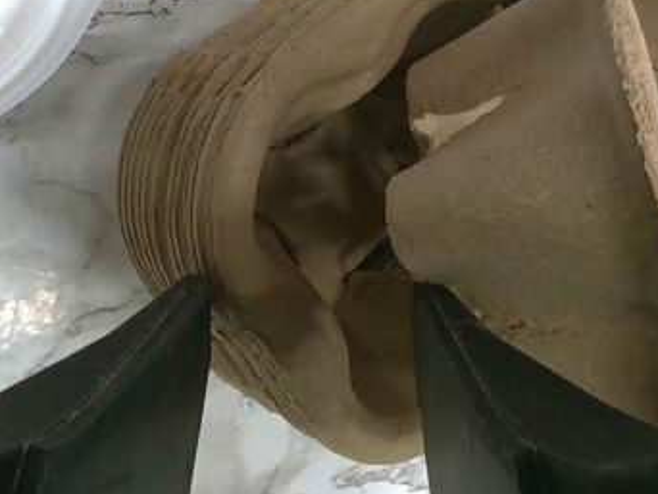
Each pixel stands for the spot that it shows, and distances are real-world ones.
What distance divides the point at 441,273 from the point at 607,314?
0.032 metres

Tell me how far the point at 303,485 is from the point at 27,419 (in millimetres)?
213

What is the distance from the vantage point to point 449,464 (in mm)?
103

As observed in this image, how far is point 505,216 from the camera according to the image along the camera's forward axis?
0.134 meters

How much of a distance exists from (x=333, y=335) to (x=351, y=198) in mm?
58

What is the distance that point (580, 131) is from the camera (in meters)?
0.126

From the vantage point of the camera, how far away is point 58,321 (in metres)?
0.212

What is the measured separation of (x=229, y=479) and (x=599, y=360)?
0.529 feet

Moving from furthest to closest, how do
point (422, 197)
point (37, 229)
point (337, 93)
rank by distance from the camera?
point (37, 229)
point (337, 93)
point (422, 197)

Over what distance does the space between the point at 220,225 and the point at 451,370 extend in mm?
61

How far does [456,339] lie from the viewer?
10.9cm

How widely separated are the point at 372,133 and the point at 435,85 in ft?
0.169

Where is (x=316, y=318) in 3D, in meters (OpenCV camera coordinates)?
(-0.002, 0.014, 0.157)

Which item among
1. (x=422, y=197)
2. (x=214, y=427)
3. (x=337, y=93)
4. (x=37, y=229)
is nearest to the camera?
(x=422, y=197)

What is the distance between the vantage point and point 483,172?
0.446ft

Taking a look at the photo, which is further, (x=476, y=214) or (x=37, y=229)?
(x=37, y=229)

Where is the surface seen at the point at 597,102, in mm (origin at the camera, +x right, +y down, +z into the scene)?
(45, -24, 125)

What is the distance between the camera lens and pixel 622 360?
0.130 meters

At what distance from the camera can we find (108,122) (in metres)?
0.209

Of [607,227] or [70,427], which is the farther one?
[607,227]

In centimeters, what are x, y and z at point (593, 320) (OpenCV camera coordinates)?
(4.6, 1.3, 13.1)

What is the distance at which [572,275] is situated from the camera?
0.130 m

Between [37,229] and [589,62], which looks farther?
[37,229]
